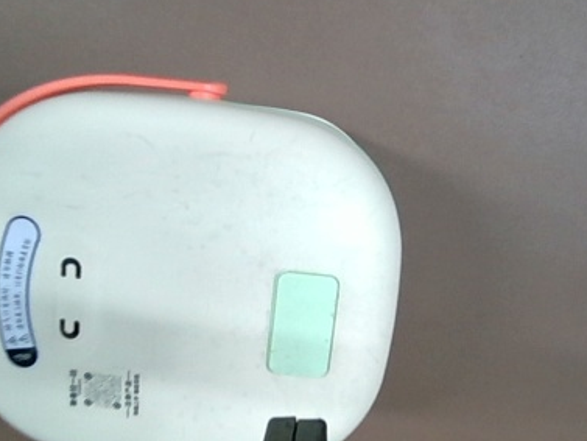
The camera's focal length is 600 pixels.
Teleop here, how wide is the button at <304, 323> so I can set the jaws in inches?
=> 1.0
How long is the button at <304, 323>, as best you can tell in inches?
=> 1.8
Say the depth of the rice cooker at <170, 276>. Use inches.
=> 9.3
